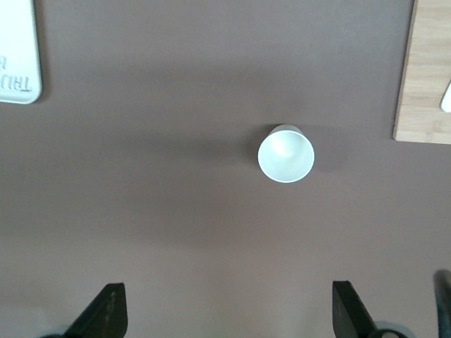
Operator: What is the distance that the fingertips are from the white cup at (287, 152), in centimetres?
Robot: 37.2
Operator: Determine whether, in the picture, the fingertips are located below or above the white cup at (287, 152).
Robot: below
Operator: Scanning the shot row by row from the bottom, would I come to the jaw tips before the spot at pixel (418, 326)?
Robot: no
